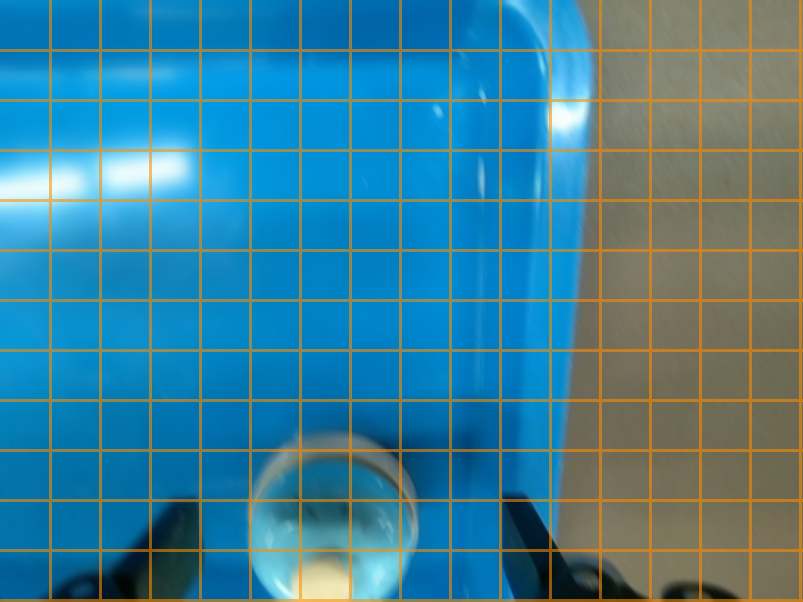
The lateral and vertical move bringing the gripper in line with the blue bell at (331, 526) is 0.006 m to the left and 0.007 m down.
